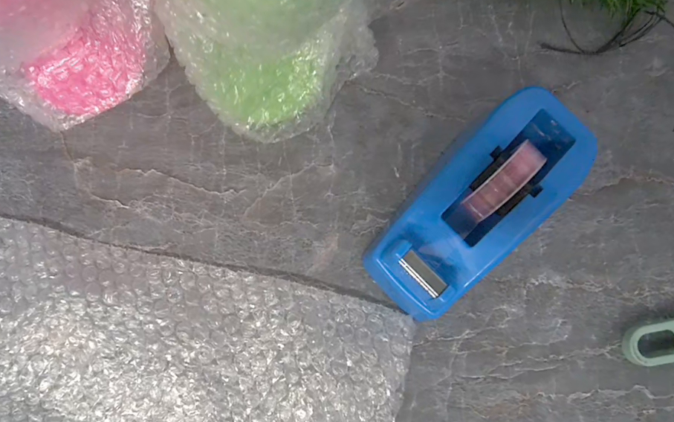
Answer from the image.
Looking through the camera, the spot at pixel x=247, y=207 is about 299 mm away.
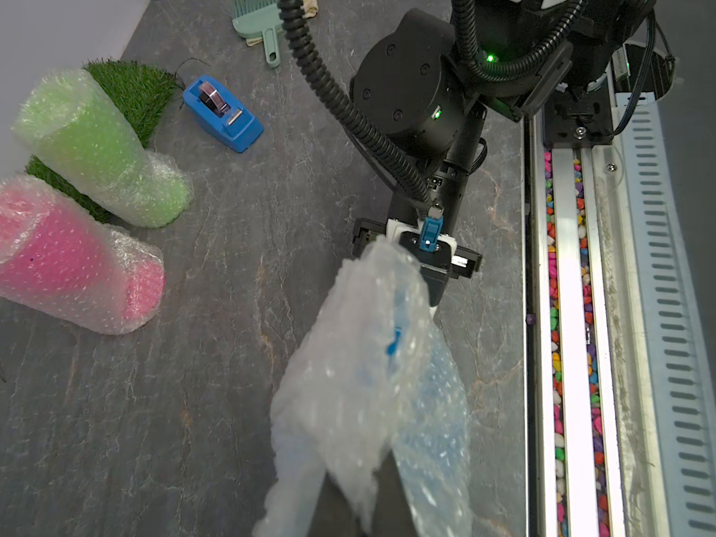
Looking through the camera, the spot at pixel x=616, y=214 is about 364 mm away.
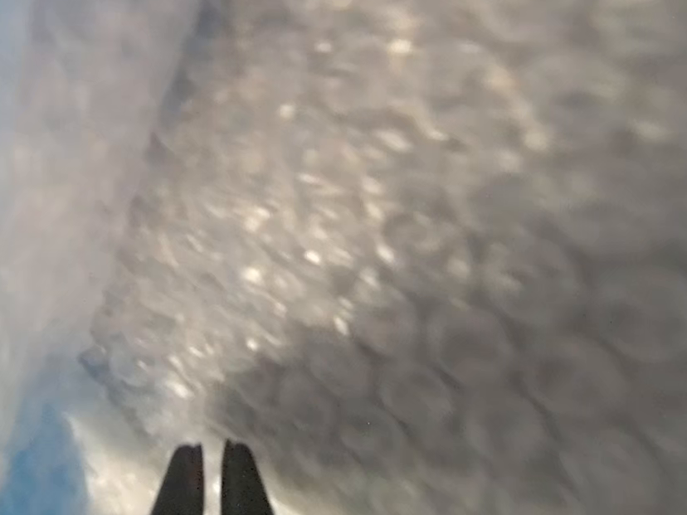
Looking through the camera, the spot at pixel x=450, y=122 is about 65 mm away.
